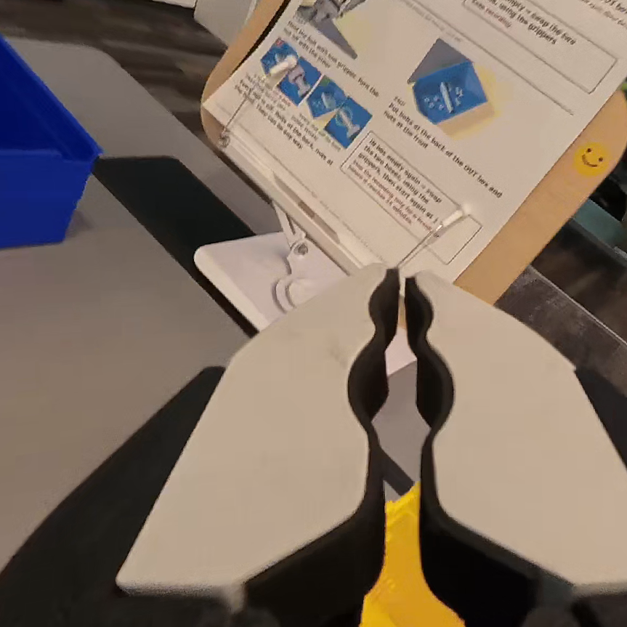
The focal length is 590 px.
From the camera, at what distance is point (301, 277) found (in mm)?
655

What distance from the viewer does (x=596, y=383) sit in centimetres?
8.7

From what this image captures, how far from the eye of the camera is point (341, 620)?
36.6 cm

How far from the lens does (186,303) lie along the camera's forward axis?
0.570 meters

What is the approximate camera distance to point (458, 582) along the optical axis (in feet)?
0.233

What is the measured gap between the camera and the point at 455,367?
94mm

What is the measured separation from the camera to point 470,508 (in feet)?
0.232

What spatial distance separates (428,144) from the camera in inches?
17.46

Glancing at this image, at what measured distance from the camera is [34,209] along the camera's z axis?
52.1cm
